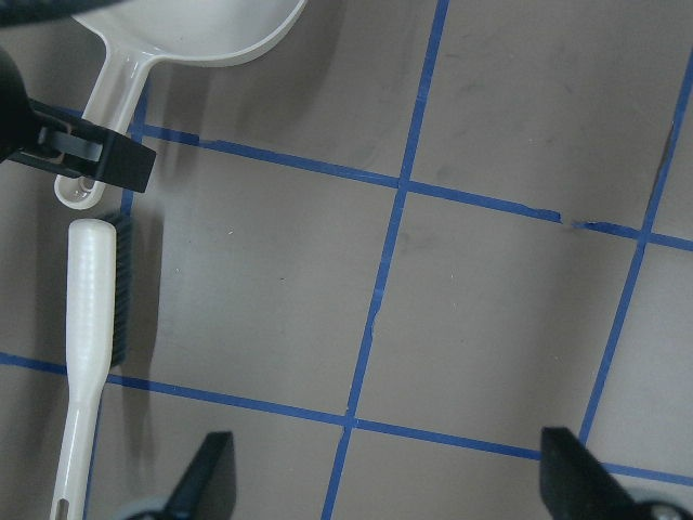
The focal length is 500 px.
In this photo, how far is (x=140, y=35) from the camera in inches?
17.07

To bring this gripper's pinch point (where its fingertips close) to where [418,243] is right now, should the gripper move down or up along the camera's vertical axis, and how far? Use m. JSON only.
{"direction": "up", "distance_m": 0.073}

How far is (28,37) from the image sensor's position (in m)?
0.43

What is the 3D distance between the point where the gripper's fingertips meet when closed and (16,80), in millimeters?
272

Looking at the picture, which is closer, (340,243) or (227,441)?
(227,441)

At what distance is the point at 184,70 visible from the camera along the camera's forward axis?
0.44 metres

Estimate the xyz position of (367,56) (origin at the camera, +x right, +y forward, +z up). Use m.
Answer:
(0.013, 0.444, 0.177)

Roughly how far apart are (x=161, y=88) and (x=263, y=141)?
10.0 cm

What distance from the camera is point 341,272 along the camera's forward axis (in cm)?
47.4

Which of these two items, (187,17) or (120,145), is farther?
(187,17)

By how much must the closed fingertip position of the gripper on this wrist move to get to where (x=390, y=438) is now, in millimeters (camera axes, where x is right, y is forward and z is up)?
(27, 341, -122)

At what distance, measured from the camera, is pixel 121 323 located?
0.46 m

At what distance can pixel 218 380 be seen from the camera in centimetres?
48.7

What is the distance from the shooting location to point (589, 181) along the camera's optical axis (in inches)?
18.38

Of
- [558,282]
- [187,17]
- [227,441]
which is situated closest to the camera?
[227,441]

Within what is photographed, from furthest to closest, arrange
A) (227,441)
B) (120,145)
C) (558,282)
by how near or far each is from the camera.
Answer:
1. (558,282)
2. (120,145)
3. (227,441)

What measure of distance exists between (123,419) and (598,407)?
47.2 centimetres

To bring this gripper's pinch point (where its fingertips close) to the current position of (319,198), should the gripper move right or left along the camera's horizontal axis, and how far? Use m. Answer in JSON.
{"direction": "left", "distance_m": 0.041}

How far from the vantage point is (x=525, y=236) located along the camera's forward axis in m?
0.47

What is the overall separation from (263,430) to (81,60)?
1.246 feet

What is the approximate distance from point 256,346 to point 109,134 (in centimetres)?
24.8

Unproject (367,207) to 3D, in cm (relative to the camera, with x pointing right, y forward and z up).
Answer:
(1.4, 46.5, 4.6)

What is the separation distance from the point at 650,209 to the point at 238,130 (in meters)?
0.39

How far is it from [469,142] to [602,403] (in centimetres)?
29.4

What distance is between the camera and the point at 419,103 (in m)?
0.45

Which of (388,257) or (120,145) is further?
(388,257)

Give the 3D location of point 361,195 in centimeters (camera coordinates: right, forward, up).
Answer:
(0.8, 46.3, 5.6)
